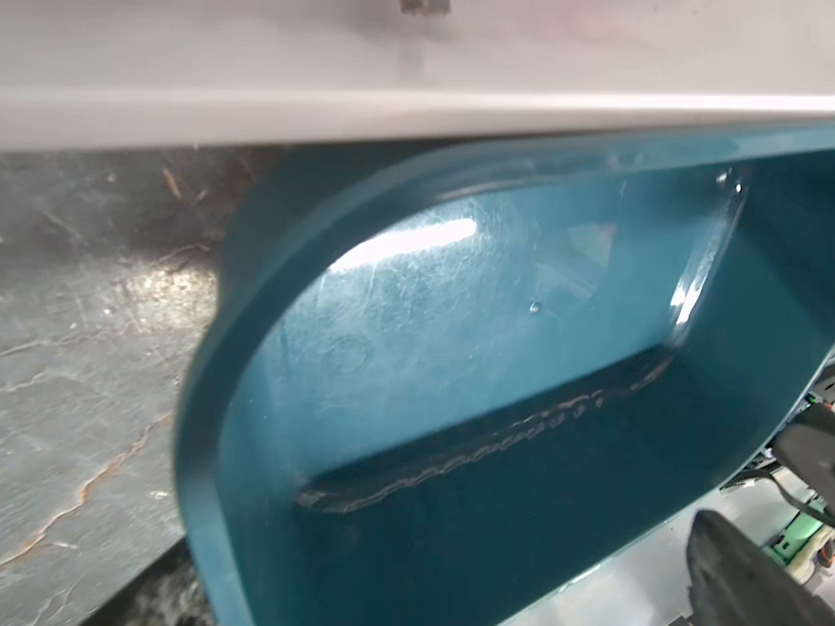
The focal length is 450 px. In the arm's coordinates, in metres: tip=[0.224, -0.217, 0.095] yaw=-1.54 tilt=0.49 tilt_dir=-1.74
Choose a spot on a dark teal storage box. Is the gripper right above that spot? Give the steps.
Dark teal storage box: pixel (472, 389)
Going straight down, the gripper lands at: (345, 344)
Gap right in the image: about 0.052 m
Gap up in the image: about -0.041 m
Image right, in the arm's axes = (cos(yaw), sin(yaw)) = (cos(-1.54), sin(-1.54)) = (0.031, -1.000)
Image up, in the arm's axes = (-sin(yaw), cos(yaw)) = (1.000, 0.031)
Move = gap right * image right + gap up * image up = 0.052 * (0.031, -1.000) + (-0.041) * (1.000, 0.031) = (-0.039, -0.053) m
Goal = tip + move = (0.224, -0.217) + (-0.039, -0.053) = (0.185, -0.270) m
Distance to move = sqrt((-0.039)^2 + (-0.053)^2) = 0.066 m
Lined up (within 0.02 m)? 0.066 >= 0.02, so no
